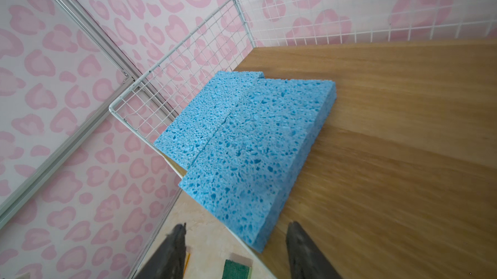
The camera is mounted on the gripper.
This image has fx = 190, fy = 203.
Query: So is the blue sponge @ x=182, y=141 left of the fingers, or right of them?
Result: Left.
